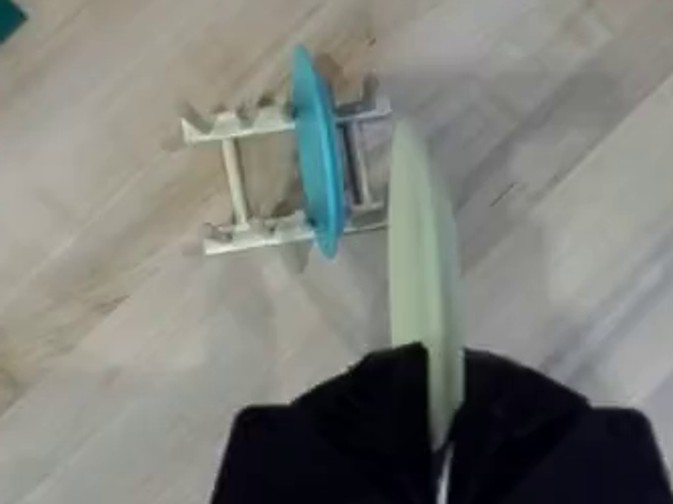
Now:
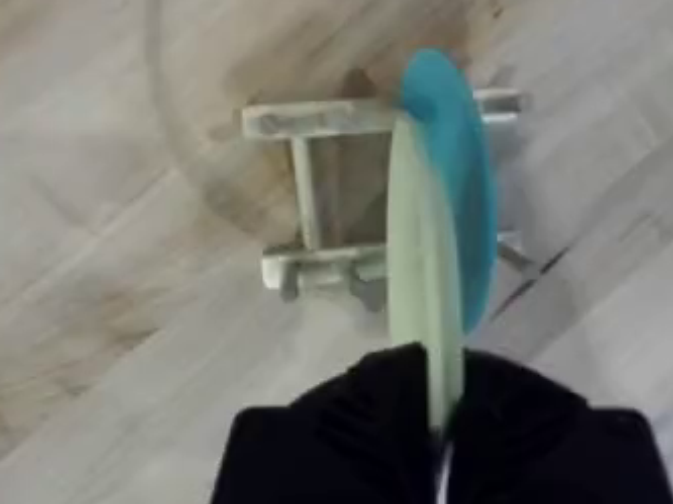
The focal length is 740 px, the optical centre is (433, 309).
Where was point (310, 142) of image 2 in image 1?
[235, 141]
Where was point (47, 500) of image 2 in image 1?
[44, 443]
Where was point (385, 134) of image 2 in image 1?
[293, 134]
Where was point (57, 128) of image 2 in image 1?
[53, 148]
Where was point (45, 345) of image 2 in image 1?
[43, 313]
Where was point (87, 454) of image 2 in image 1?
[76, 402]
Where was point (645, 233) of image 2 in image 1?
[514, 198]
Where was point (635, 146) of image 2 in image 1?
[495, 130]
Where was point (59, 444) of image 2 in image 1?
[54, 394]
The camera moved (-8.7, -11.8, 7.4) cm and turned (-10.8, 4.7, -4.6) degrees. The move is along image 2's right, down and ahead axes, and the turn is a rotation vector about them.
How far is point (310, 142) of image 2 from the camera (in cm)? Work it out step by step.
Match in image 1: (235, 141)
Lens distortion: small
With the camera's turn undone = (235, 141) rotated by (10.8, -4.7, 4.6) degrees = (174, -41)
Disparity in y = -41 − 142 = -183 px
Pixels from centre = -41 − 309 = -350 px
Depth = (focal length × move down − pixels from centre × move ahead) ÷ disparity = (740 × (-11.8) − (-350) × 7.4) ÷ (-183) = (-8732 − (-2590)) ÷ (-183) = -6142 ÷ (-183) = 33.6 cm
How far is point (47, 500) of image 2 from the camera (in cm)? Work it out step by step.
Match in image 1: (44, 443)
Lens distortion: small
With the camera's turn undone = (44, 443) rotated by (10.8, -4.7, 4.6) degrees = (-36, 270)
Disparity in y = 270 − 500 = -230 px
Pixels from centre = 270 − 309 = -39 px
Depth = (focal length × move down − pixels from centre × move ahead) ÷ disparity = (740 × (-11.8) − (-39) × 7.4) ÷ (-230) = (-8732 − (-288.6)) ÷ (-230) = -8443.4 ÷ (-230) = 36.7 cm
